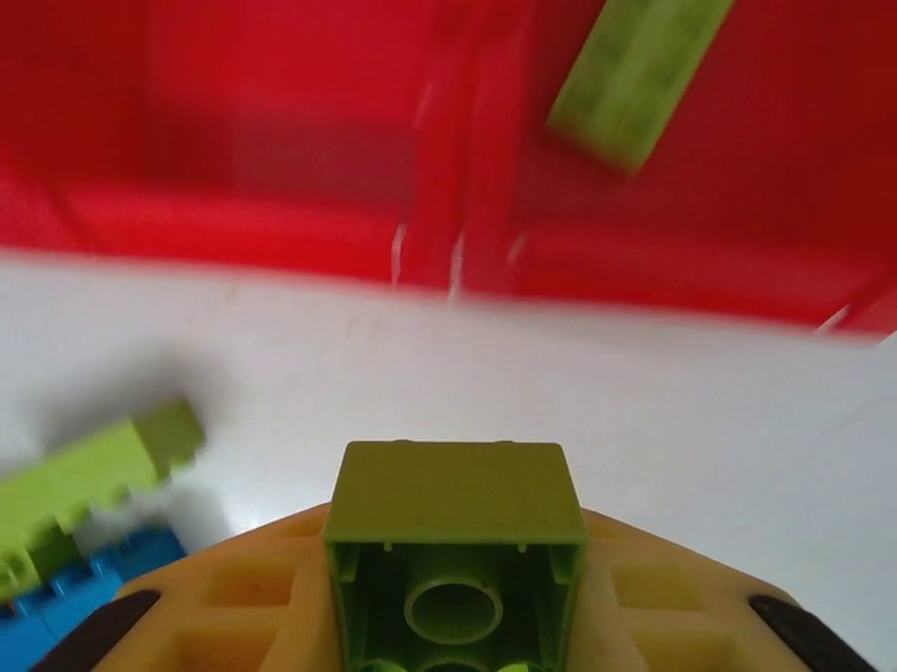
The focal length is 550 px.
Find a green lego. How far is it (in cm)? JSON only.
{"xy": [456, 539], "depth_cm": 6.4}
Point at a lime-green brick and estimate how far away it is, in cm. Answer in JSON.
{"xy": [135, 454], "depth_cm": 17.0}
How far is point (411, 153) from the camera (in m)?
0.181
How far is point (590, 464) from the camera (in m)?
0.194
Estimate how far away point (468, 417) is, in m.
0.194
